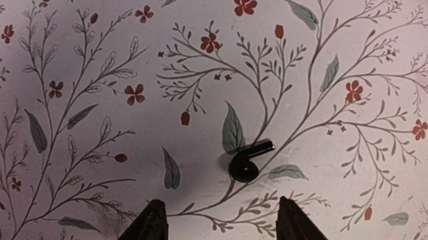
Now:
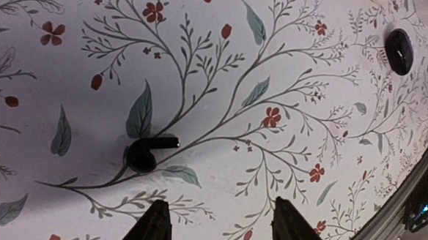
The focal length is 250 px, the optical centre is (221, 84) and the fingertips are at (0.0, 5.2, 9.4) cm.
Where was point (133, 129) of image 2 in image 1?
[229, 146]
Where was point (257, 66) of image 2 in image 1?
[321, 49]
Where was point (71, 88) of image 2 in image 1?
[166, 131]
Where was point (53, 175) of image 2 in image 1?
[172, 206]
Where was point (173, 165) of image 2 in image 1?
[275, 167]
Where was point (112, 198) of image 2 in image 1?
[229, 212]
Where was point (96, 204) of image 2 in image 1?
[216, 221]
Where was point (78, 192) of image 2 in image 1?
[198, 214]
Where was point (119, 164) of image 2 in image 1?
[227, 180]
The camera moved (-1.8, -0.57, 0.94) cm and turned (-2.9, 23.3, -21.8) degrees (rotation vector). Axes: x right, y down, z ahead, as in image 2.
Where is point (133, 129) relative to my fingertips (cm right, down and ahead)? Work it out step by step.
Same point in image 1: (229, 146)
Lens distortion: too large to triangulate
Depth ≈ 12.9 cm
Right of the camera ≈ -4.8 cm
Down from the camera ≈ 2.4 cm
Offset = (right, down, depth) − fingertips = (-4.8, 2.4, 12.9) − (0.0, 5.2, 9.4) = (-4.8, -2.8, 3.5) cm
Would the fingertips close on that exact spot? no
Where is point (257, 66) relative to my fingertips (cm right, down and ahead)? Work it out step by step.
Same point in image 1: (321, 49)
Lens distortion: too large to triangulate
Depth ≈ 16.5 cm
Right of the camera = (x − centre x) × depth ÷ focal length = (257 − 221) × 16.5 ÷ 250 = 2.4 cm
Down from the camera = (y − centre y) × depth ÷ focal length = (66 − 84) × 16.5 ÷ 250 = -1.2 cm
Offset = (right, down, depth) − fingertips = (2.4, -1.2, 16.5) − (0.0, 5.2, 9.4) = (2.4, -6.4, 7.1) cm
Would the fingertips close on that exact spot? no
